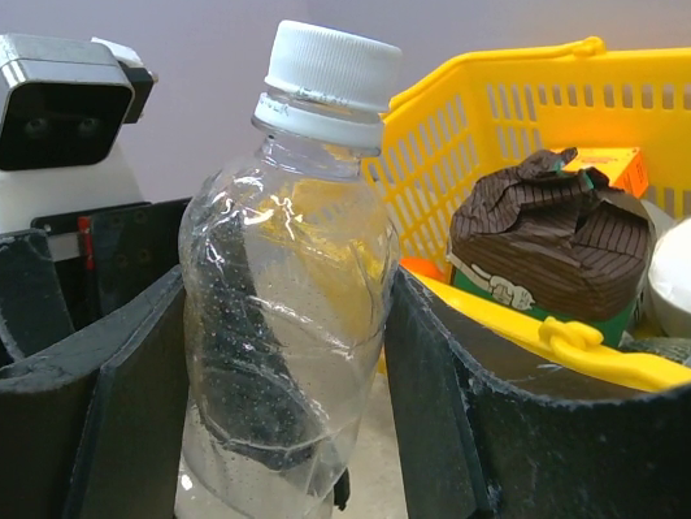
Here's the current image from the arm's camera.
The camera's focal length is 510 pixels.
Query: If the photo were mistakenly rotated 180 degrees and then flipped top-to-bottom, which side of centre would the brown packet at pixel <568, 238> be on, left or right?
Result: left
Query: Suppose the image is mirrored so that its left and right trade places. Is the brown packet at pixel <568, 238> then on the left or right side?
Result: left
